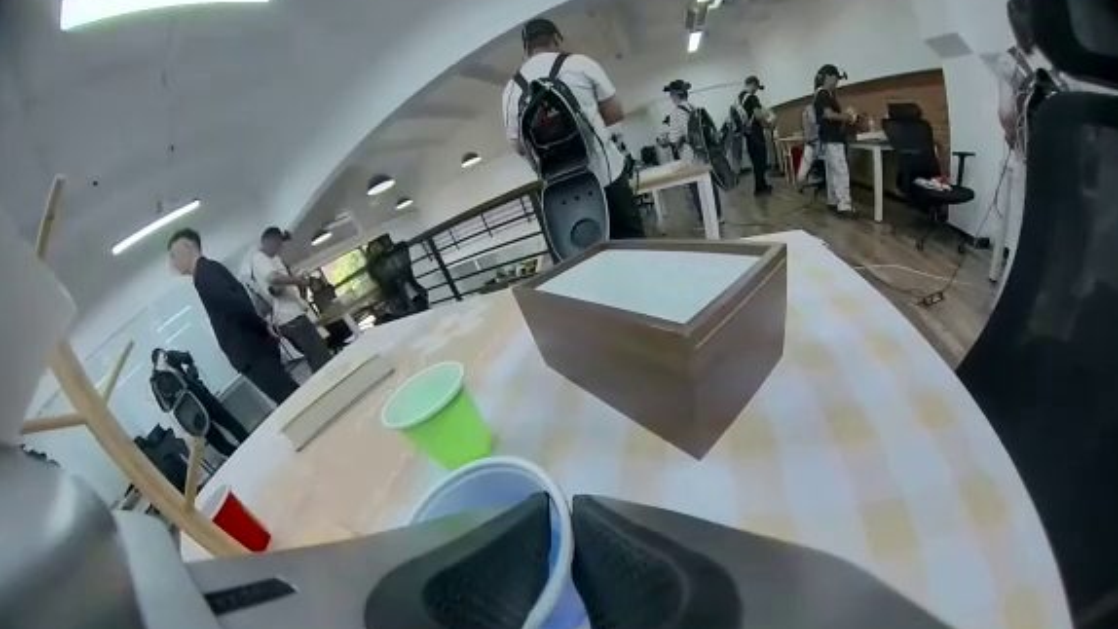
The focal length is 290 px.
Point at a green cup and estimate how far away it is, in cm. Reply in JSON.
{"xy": [443, 437], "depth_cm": 20.7}
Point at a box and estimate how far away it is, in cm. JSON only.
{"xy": [672, 332], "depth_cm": 13.4}
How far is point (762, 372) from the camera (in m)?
0.190
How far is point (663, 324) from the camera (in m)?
0.139
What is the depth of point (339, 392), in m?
0.428
